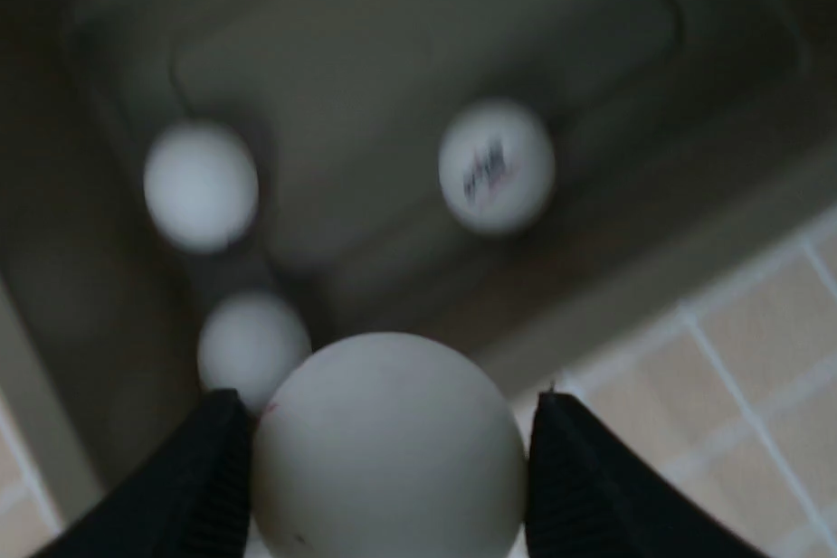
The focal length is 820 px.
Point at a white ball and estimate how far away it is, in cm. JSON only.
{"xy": [387, 444], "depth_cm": 10.1}
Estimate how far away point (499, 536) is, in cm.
10.6
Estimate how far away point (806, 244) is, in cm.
28.7
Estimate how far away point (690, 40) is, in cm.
29.5
